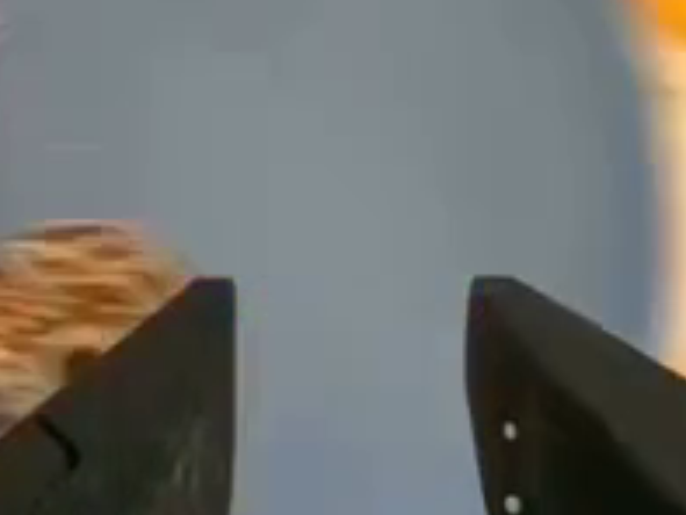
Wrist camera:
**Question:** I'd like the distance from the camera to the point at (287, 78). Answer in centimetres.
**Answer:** 21.4

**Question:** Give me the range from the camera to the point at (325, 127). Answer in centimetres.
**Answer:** 21.7

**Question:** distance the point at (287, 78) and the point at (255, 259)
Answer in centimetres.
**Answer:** 3.6

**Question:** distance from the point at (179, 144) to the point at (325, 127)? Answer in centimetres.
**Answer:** 3.0

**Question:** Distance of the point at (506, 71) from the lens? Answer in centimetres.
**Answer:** 22.6

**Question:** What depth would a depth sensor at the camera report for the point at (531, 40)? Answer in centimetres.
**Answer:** 22.6

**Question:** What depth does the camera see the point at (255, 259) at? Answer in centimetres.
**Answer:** 20.6

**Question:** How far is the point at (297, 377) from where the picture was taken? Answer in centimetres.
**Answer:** 20.6

